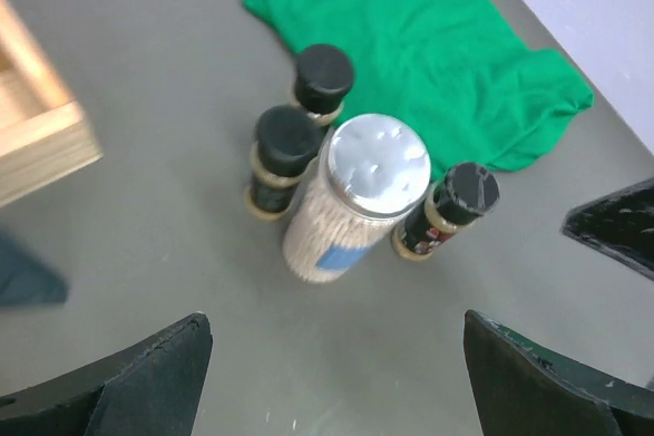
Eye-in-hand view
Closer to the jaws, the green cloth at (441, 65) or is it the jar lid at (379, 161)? the jar lid
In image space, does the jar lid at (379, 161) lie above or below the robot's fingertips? above
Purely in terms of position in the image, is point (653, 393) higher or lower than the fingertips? lower
